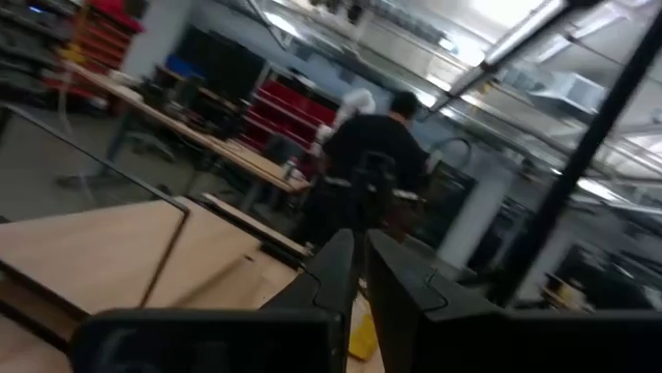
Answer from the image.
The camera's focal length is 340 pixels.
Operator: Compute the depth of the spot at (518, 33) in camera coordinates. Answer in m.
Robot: 2.31
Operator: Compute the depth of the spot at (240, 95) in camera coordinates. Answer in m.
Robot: 4.32
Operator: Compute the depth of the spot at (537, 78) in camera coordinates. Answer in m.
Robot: 3.67
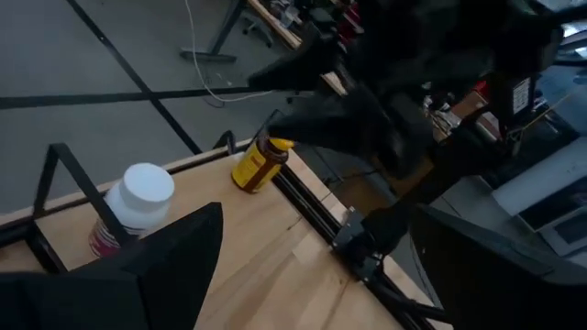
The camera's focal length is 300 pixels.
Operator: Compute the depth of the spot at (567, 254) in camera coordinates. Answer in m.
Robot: 5.09
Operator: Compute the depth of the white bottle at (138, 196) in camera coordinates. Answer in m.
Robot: 0.29
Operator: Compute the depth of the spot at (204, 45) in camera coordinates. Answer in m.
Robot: 2.92
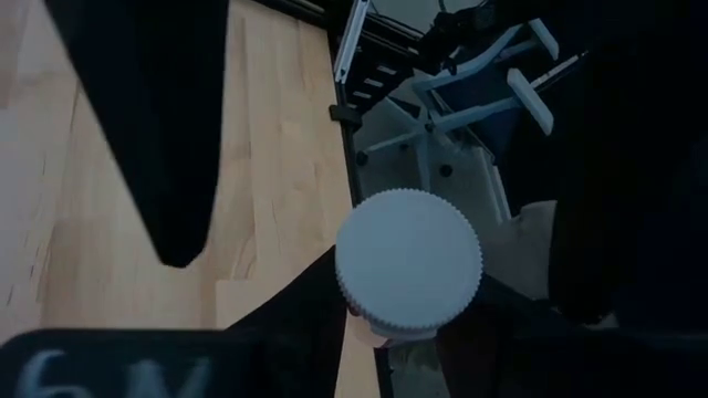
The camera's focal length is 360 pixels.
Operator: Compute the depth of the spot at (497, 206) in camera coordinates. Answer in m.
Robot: 2.39
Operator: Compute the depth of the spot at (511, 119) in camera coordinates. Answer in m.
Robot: 1.50
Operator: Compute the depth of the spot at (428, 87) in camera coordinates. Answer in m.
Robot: 1.44
